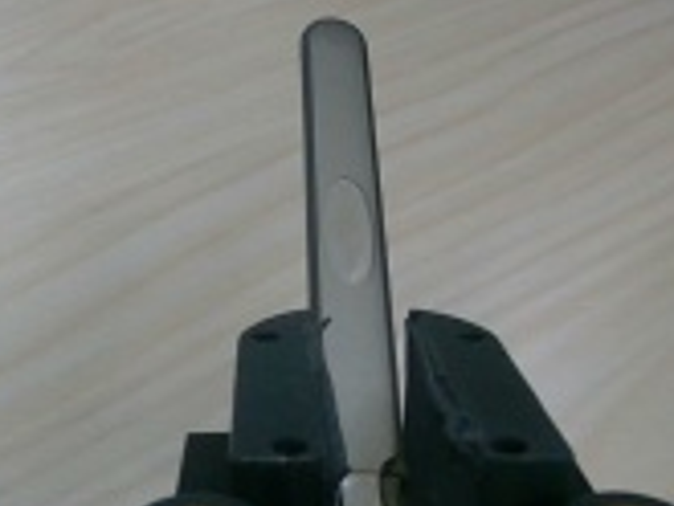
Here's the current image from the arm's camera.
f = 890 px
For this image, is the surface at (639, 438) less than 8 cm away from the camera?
no

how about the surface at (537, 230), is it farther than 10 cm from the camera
yes

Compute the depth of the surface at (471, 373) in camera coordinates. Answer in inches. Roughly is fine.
I'd estimate 4 in.

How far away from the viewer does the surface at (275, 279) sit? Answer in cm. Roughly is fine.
Looks like 20 cm.

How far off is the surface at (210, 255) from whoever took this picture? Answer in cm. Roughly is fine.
Depth: 20 cm.

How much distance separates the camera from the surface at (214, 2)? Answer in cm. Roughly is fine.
27 cm.

